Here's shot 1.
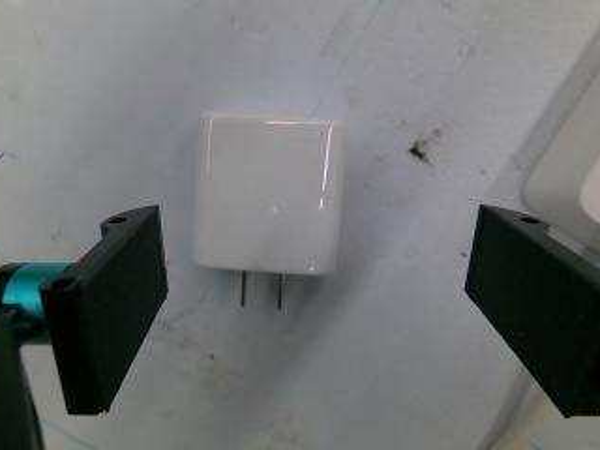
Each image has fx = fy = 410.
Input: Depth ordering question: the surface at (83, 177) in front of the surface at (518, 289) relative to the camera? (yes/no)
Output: no
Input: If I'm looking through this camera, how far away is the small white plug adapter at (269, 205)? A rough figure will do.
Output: around 126 mm
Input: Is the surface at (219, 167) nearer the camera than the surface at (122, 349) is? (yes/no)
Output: no
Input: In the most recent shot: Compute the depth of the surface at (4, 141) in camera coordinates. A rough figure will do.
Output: around 143 mm
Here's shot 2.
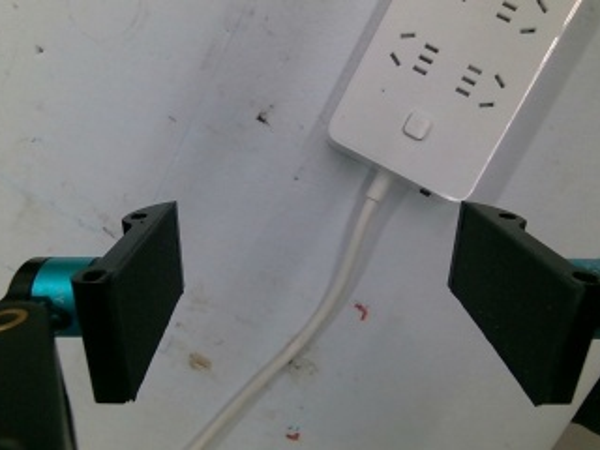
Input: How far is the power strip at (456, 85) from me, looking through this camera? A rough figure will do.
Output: around 216 mm
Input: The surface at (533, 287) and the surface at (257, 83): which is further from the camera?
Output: the surface at (257, 83)
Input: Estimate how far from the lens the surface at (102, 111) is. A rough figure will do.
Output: around 256 mm
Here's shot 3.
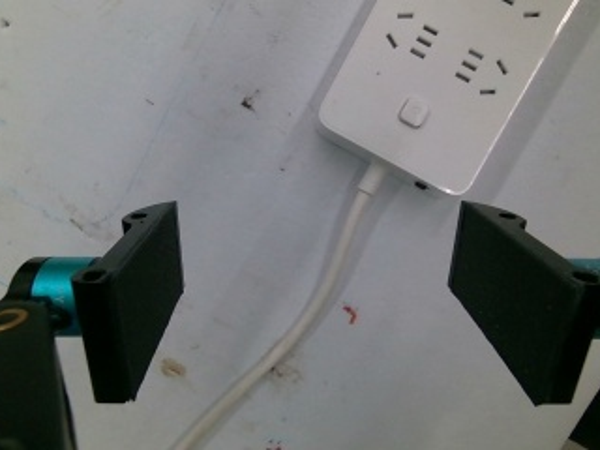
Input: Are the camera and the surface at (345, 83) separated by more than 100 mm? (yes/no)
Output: yes
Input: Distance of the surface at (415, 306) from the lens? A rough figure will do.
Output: around 236 mm
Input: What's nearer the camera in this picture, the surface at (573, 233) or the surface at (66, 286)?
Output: the surface at (66, 286)
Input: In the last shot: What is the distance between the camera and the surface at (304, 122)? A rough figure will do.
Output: around 233 mm
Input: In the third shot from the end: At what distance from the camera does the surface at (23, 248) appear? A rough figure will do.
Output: around 147 mm
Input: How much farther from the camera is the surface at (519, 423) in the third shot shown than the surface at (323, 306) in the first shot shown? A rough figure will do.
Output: 84 mm
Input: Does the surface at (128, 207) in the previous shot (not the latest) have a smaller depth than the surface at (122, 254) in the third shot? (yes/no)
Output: no
